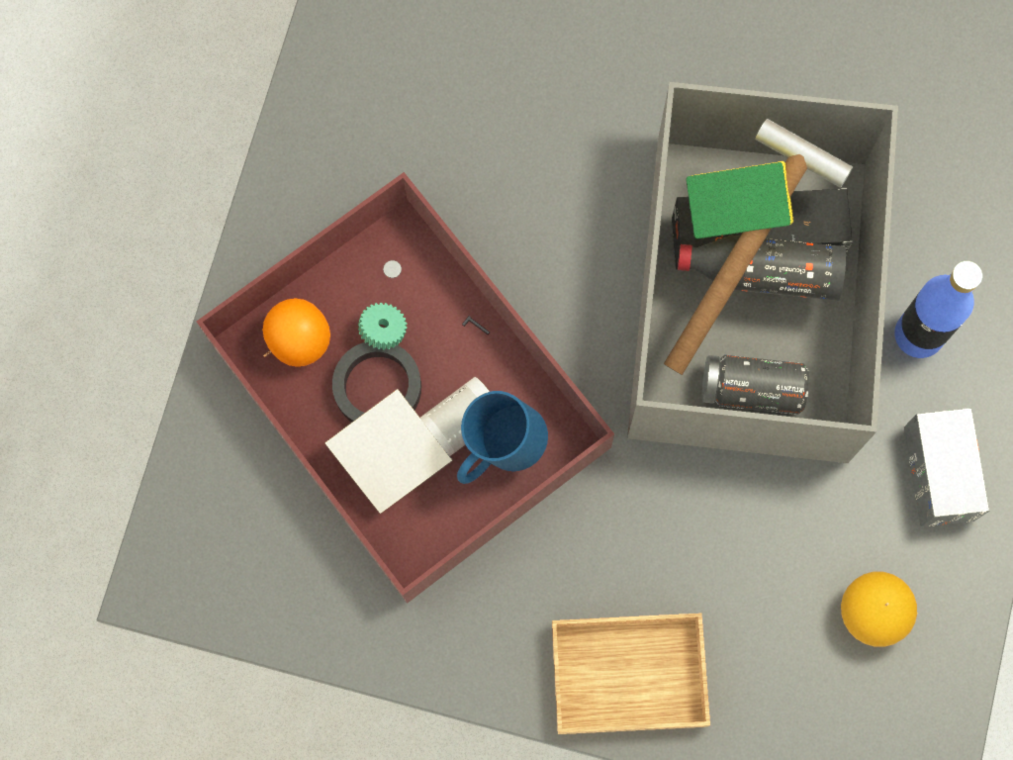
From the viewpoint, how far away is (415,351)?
6.798 ft

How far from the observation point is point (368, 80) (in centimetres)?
216.2

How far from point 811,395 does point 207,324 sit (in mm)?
715

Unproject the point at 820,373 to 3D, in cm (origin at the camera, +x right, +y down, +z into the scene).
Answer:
(37.3, -0.8, 206.1)

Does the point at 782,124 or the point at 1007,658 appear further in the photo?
the point at 1007,658

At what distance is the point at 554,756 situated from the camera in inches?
112.30

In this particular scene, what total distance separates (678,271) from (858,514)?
0.358 metres

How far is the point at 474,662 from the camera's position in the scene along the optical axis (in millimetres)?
1984

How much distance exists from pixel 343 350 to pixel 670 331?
39.0 centimetres

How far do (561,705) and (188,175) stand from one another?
1495mm

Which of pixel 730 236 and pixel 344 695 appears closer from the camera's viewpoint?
pixel 730 236

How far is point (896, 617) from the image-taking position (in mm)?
1918

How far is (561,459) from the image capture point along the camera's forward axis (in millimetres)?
2038

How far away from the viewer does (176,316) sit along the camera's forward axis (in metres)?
3.044

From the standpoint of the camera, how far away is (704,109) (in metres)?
2.022

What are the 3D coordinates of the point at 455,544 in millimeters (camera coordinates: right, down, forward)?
(-59, 191, 2015)

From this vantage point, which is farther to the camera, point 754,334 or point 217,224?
point 217,224
